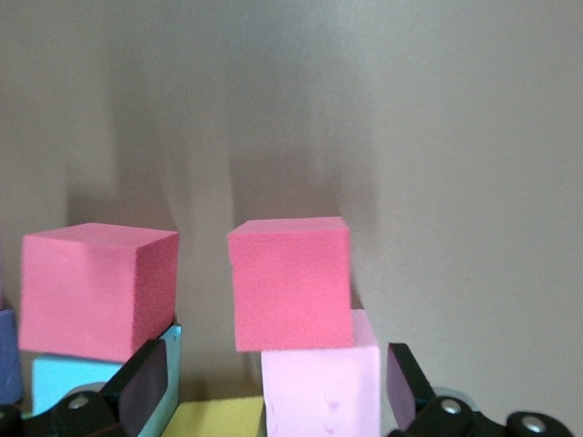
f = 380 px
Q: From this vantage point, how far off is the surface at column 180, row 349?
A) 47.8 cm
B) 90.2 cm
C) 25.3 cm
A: C) 25.3 cm
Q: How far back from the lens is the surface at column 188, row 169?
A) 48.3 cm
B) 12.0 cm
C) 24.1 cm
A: C) 24.1 cm
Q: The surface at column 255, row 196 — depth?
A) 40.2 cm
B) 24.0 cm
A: B) 24.0 cm
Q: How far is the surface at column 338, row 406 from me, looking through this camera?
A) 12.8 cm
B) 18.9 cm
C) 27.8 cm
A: B) 18.9 cm
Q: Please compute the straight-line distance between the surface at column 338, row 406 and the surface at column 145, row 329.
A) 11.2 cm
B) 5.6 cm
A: A) 11.2 cm
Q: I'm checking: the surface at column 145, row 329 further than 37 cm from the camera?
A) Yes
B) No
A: B) No
